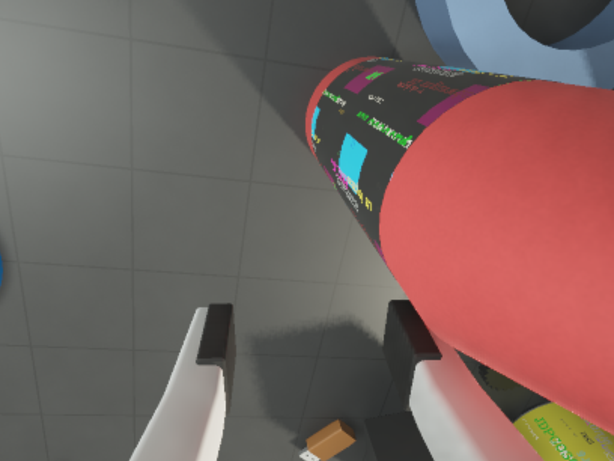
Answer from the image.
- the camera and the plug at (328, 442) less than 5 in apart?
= No.
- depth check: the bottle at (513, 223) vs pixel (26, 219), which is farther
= pixel (26, 219)
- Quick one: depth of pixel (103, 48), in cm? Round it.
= 14
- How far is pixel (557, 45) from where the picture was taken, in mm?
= 166
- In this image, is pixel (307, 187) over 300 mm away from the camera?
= No.
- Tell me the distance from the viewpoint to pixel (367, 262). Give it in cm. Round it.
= 21
